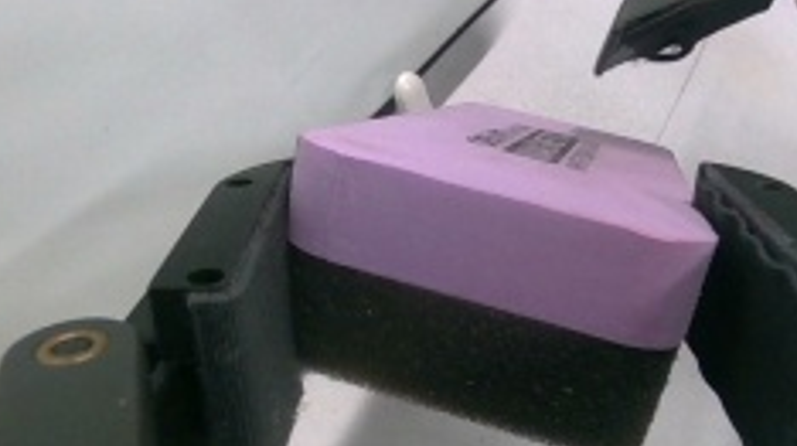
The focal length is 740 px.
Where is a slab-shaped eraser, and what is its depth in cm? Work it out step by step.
Position in the image: (516, 212)
Edges: (297, 149), (707, 265)
Size in the image = √((707 - 297)² + (265 - 149)²) = 426 px
Physical size ≈ 5.0 cm
Depth = focal length · physical size / size in the image = 740 · 5.0 / 426 = 8.7 cm
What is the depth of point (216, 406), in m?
0.08
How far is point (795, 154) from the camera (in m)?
0.36
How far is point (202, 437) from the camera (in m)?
0.08
